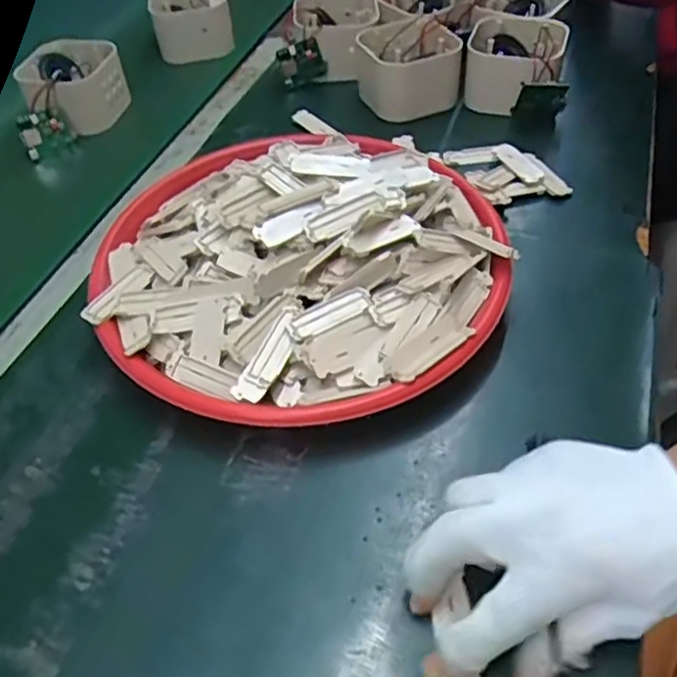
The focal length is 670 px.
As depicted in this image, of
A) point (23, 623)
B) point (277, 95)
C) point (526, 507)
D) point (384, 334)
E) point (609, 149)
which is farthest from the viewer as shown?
point (277, 95)

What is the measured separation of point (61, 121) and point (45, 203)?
8.2cm

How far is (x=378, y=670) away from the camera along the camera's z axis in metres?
0.327

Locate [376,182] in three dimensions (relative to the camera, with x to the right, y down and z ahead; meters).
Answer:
(0.027, -0.110, 0.475)

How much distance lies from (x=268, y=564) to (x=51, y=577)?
11.8 centimetres

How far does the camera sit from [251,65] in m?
0.731

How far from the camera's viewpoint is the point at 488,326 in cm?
43.2

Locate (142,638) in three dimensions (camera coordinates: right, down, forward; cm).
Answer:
(-9.9, 15.1, 34.2)

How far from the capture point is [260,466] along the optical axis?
404mm

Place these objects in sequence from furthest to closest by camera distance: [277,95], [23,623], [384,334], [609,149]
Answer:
[277,95], [609,149], [384,334], [23,623]

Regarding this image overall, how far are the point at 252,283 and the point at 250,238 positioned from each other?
0.119 ft

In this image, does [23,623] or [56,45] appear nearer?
[23,623]

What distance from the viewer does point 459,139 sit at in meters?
0.618

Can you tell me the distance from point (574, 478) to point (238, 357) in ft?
0.693

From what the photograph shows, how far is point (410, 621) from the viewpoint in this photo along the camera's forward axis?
34.1cm

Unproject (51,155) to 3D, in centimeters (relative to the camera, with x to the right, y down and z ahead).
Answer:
(-28.0, -17.9, 65.2)

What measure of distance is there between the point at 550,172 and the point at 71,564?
456 millimetres

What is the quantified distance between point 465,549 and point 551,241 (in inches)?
11.28

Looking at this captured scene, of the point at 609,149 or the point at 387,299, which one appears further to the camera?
the point at 609,149

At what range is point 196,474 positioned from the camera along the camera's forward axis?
1.319 ft

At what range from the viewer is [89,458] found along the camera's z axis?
1.354 feet

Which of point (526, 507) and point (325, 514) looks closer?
point (526, 507)

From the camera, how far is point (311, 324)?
0.429m
